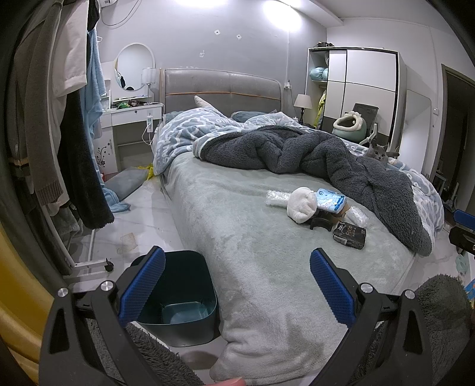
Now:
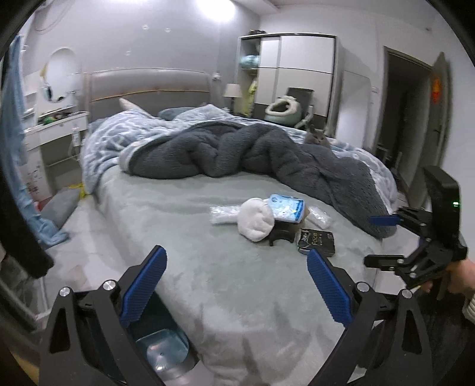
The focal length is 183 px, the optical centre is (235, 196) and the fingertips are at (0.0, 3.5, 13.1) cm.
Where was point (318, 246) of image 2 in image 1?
[349, 237]
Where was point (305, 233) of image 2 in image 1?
[341, 224]
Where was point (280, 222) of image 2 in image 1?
[322, 211]
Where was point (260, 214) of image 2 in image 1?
[306, 199]
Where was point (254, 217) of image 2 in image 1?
[300, 202]
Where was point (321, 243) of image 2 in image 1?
[353, 235]
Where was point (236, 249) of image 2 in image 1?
[281, 226]
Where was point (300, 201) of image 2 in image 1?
[342, 197]
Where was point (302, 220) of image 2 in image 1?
[340, 212]
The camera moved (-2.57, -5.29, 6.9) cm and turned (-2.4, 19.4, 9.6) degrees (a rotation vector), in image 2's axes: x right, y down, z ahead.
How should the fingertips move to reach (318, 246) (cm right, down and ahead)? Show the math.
Same point in image 1: (349, 237)
Lens distortion: too large to triangulate
Estimated depth ~ 29.2 cm
Right of the camera ~ 14.6 cm
Down from the camera ~ 8.9 cm
From the fingertips = (right, down, depth) - fingertips = (14.6, 8.9, 29.2) - (0.0, 3.5, 13.1) = (14.6, 5.4, 16.1) cm
Would closing now pinch that exact spot? no
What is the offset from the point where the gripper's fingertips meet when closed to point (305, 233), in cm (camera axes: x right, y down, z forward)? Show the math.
Same point in image 1: (341, 224)
Lens distortion: too large to triangulate
Estimated depth ~ 32.2 cm
Right of the camera ~ 13.1 cm
Down from the camera ~ 7.0 cm
From the fingertips = (right, down, depth) - fingertips = (13.1, 7.0, 32.2) - (0.0, 3.5, 13.1) = (13.1, 3.5, 19.1) cm
Would closing now pinch that exact spot? no
